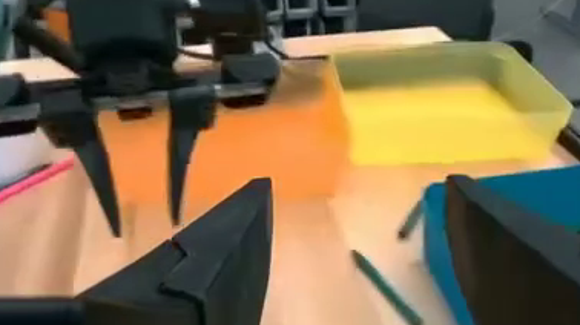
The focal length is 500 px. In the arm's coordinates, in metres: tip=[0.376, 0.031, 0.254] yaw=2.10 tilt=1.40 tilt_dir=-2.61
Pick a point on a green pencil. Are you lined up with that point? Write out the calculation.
Green pencil: at (362, 262)
Spot straight below the gripper: below the image
Error right in the image ≈ 0.036 m
Error up in the image ≈ 0.221 m
Image right, in the arm's axes = (cos(yaw), sin(yaw)) = (cos(2.10), sin(2.10)) = (-0.505, 0.863)
Image up, in the arm's axes = (-sin(yaw), cos(yaw)) = (-0.863, -0.505)
Move = error right × image right + error up × image up = 0.036 × (-0.505, 0.863) + 0.221 × (-0.863, -0.505) = (-0.209, -0.081) m
Goal = tip + move = (0.376, 0.031) + (-0.209, -0.081) = (0.167, -0.050) m
Length of the move = √((-0.209)² + (-0.081)²) = 0.224 m
Lined up (within 0.02 m)? 0.224 ≥ 0.02, so no
